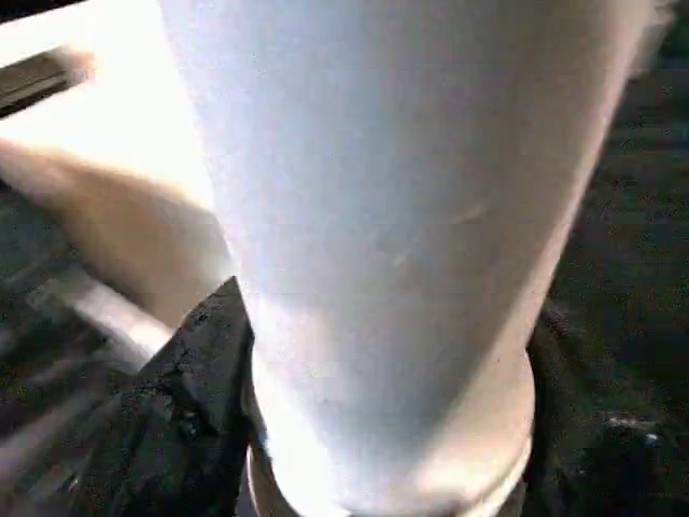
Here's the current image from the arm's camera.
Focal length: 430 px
What's the z-distance of the tilted leg seen at (398,215) from the camera, in centimeters? The estimated depth of the tilted leg seen at (398,215) from the camera is 4.6cm.
What's the z-distance of pixel (291,112) from the camera, in centimeters? The estimated depth of pixel (291,112) from the camera is 4.1cm.
What's the z-distance of pixel (508,444) from the camera, in centimeters? The estimated depth of pixel (508,444) from the camera is 7.1cm.
What's the z-distance of pixel (231,302) from the camera, in centimeters? The estimated depth of pixel (231,302) from the camera is 8.6cm.
What's the z-distance of pixel (308,453) from the camera, in centimeters? The estimated depth of pixel (308,453) from the camera is 7.4cm.
